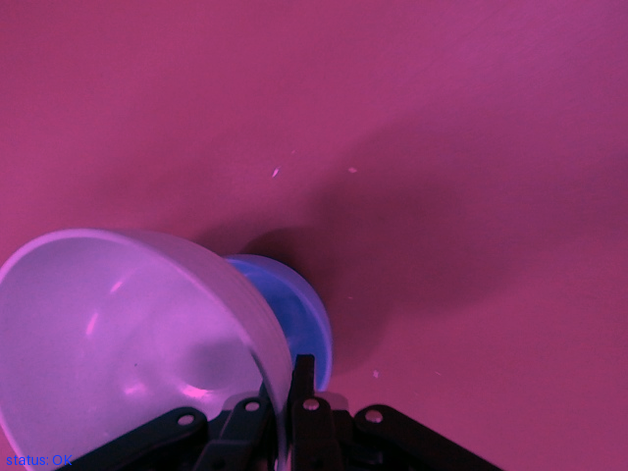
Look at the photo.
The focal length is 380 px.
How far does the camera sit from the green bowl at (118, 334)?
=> Somewhere near 18.1 centimeters.
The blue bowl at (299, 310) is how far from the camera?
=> It's about 25.7 centimeters away.
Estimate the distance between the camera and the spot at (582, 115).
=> Approximately 22.3 centimeters.
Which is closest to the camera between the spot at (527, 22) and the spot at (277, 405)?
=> It looks like the spot at (277, 405) is nearer.
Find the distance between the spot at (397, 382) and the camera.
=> 30.6 centimeters from the camera.
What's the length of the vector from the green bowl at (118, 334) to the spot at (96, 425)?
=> Close to 4.1 centimeters.
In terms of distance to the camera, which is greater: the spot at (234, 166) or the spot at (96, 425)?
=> the spot at (234, 166)
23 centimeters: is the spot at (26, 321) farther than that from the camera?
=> No.
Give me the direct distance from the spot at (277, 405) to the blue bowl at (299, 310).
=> My estimate is 13.6 centimeters.
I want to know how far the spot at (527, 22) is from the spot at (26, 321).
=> Best guess: 29.5 centimeters.
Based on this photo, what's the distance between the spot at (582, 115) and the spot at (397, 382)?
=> I'd say 22.7 centimeters.
